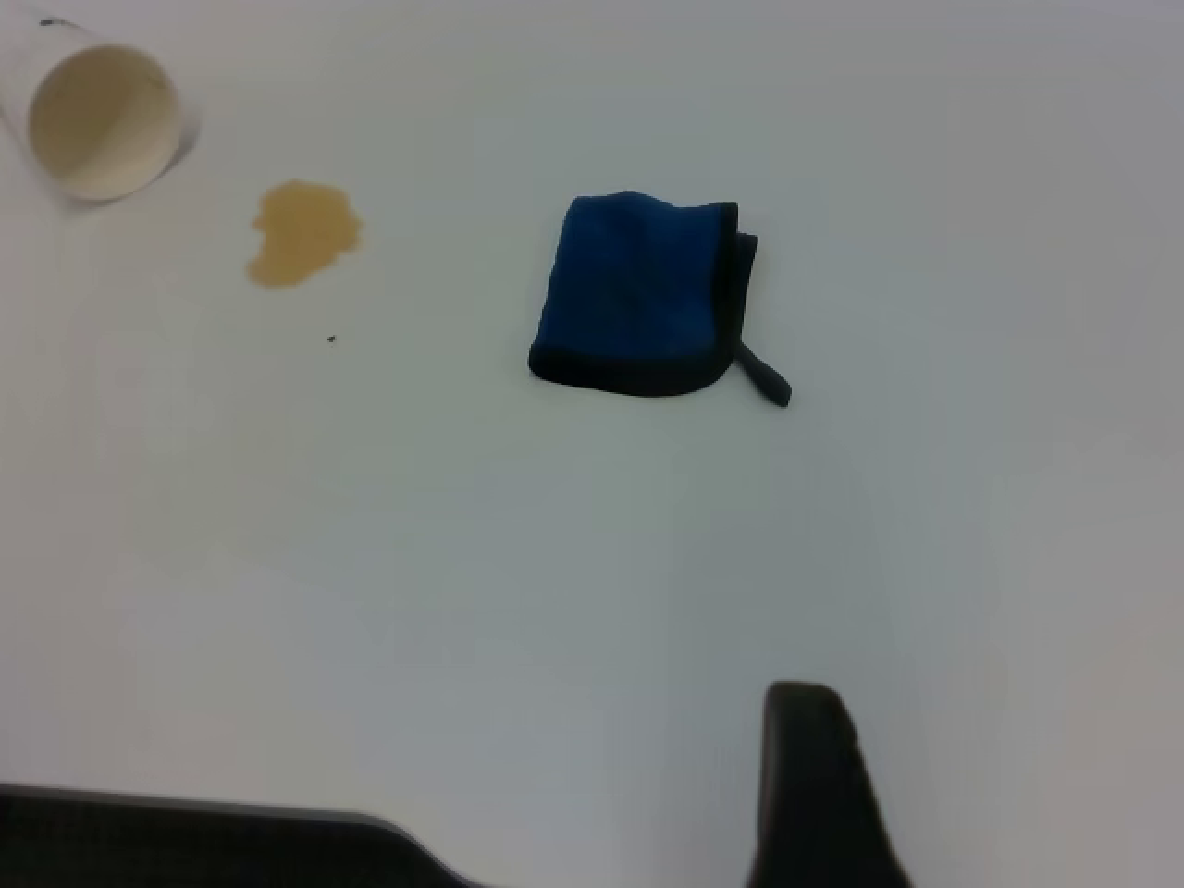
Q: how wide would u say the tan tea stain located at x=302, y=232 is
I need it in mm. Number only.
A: 61
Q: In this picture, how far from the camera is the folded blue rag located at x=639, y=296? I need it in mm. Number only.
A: 585
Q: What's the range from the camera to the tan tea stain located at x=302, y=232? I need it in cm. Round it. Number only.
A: 64
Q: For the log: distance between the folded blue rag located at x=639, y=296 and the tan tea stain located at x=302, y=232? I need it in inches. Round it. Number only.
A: 8
